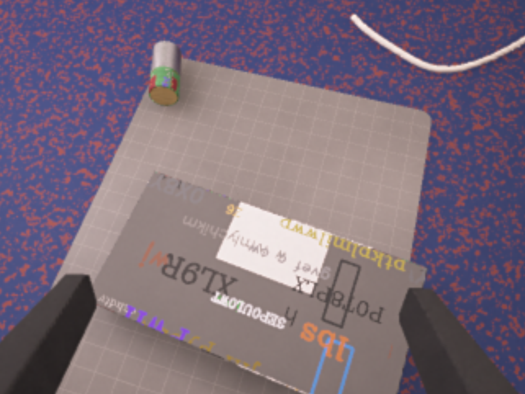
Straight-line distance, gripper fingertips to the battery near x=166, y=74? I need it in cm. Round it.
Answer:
25 centimetres.
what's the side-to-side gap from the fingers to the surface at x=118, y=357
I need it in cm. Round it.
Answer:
Left: 9 centimetres.
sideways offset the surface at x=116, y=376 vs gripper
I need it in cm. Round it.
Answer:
Left: 9 centimetres.
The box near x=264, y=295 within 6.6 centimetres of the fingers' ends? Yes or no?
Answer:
No.
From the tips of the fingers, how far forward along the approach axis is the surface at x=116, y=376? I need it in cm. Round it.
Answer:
6 centimetres.
